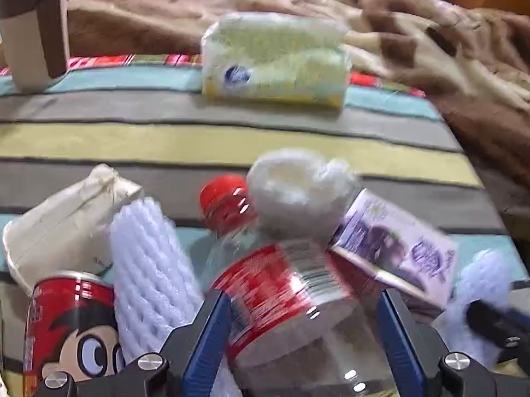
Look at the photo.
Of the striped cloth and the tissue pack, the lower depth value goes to the striped cloth.
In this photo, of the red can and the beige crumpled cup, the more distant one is the beige crumpled cup.
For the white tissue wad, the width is 40 mm.
